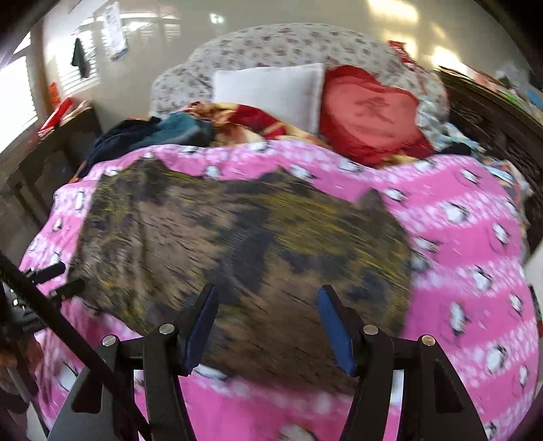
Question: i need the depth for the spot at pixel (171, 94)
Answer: 27.3 inches.

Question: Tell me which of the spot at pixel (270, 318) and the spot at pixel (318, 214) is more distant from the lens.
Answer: The more distant is the spot at pixel (318, 214).

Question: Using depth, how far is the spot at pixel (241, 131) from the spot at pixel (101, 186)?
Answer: About 15.9 inches, straight-line.

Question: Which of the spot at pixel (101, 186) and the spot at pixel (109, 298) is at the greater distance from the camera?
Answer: That's the spot at pixel (101, 186).

